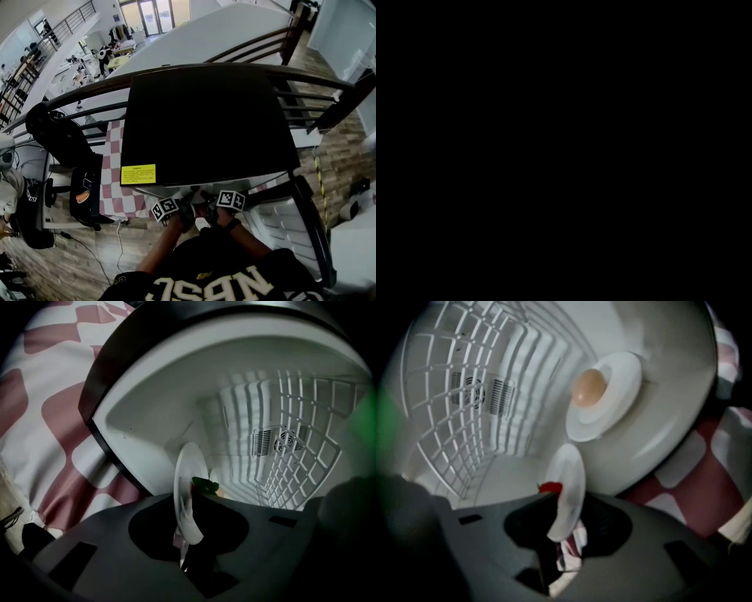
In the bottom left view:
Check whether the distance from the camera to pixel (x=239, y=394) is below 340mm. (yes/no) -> yes
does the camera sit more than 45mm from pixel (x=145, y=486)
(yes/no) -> yes
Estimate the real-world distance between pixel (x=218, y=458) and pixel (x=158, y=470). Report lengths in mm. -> 229mm
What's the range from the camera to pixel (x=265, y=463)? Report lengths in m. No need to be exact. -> 0.24m
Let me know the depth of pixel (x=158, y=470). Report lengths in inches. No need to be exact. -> 3in
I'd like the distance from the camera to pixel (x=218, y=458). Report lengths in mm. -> 277mm
